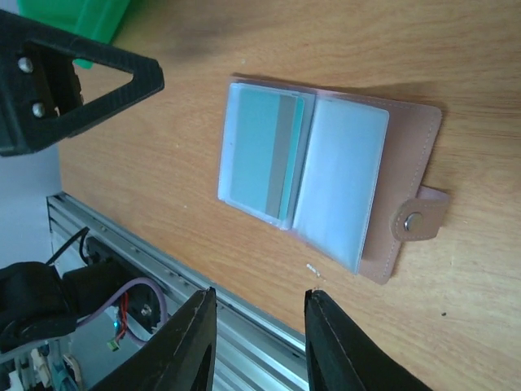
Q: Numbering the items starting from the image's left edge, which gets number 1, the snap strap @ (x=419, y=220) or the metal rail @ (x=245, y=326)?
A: the metal rail
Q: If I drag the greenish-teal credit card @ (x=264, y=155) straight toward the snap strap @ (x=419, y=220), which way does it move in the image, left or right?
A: right
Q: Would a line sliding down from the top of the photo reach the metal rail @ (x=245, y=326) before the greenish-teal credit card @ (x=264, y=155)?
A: no
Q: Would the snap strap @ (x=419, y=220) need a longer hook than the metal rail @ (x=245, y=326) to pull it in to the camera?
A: no
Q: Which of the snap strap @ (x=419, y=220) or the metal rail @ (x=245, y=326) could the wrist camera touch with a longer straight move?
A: the metal rail
